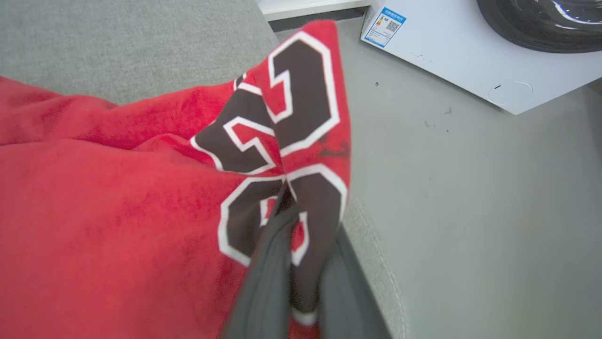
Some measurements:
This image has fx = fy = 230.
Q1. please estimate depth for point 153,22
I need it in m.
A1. About 0.166 metres from the camera.

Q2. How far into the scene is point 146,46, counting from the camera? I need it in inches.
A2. About 6.2 inches.

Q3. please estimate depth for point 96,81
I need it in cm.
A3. 14.1 centimetres or so.

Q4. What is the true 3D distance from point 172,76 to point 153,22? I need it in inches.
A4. Around 2.0 inches.

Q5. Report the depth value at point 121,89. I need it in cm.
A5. Looks like 14.4 centimetres.

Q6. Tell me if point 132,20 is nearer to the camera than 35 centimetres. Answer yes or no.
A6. yes

